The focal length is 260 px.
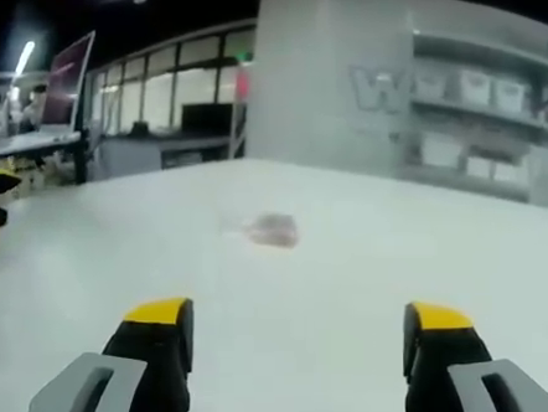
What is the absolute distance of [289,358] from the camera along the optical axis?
0.570 feet

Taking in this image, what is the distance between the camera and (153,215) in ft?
1.440

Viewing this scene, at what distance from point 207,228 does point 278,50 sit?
8.858 feet

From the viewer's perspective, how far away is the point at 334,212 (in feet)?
1.732

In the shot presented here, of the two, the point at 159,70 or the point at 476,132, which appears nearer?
the point at 476,132

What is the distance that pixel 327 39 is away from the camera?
86.66 inches

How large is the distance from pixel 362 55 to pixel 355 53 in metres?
0.076

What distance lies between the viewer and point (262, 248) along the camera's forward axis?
1.164ft

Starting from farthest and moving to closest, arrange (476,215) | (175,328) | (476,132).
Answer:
(476,132) → (476,215) → (175,328)

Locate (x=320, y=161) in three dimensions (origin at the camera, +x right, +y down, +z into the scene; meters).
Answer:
(0.451, -0.425, 2.507)

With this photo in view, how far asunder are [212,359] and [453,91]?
92.69 inches

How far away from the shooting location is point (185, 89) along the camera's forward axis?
12.534ft

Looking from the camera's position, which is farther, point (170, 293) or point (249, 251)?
point (249, 251)

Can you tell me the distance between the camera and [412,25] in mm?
1777

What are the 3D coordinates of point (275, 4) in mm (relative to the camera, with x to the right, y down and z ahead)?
(-16, -2303, 2383)

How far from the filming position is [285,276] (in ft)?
0.951

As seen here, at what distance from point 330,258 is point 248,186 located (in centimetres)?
40.8

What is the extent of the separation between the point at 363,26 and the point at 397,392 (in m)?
2.736

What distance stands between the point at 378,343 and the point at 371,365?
2.8 cm

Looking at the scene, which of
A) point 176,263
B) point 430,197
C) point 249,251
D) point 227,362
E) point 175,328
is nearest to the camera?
point 175,328

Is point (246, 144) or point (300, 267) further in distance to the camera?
point (246, 144)

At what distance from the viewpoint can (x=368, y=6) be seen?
192.7 cm

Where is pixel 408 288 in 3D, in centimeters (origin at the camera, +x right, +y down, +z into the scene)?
(15.0, 9.6, 26.1)
